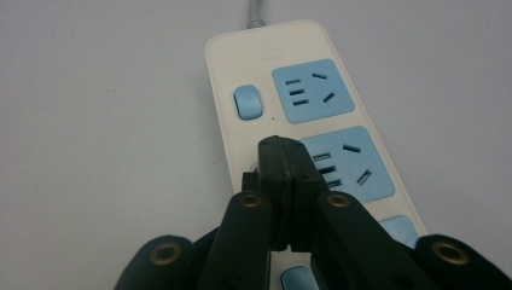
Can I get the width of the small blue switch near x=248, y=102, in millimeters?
12 millimeters.
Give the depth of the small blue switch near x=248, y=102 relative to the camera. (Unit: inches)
5.0 inches.
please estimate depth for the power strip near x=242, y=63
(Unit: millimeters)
139 millimeters.
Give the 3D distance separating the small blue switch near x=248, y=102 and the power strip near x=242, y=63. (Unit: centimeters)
2.6 centimeters.
